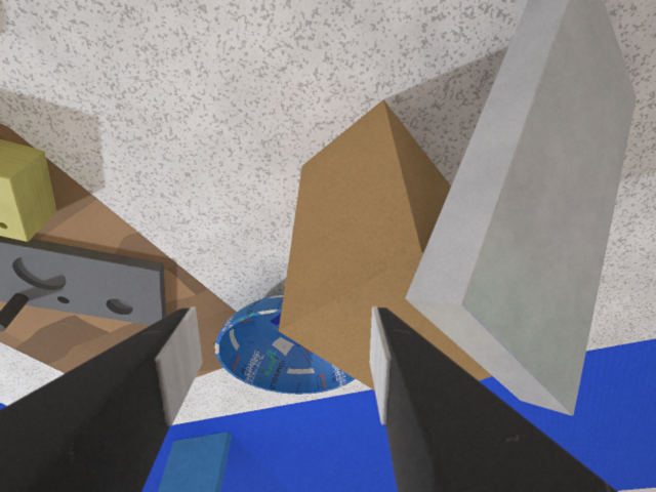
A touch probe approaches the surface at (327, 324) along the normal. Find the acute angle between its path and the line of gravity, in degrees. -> 0
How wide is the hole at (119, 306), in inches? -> 1.0
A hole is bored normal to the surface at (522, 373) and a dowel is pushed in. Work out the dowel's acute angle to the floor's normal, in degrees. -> 33
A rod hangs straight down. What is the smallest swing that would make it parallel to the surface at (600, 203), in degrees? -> 34
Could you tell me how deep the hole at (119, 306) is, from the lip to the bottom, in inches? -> 0.3
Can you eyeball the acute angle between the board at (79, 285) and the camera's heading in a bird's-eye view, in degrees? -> 77
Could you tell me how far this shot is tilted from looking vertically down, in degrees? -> 42
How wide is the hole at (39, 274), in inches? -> 1.7
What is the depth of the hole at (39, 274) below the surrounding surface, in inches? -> 0.2
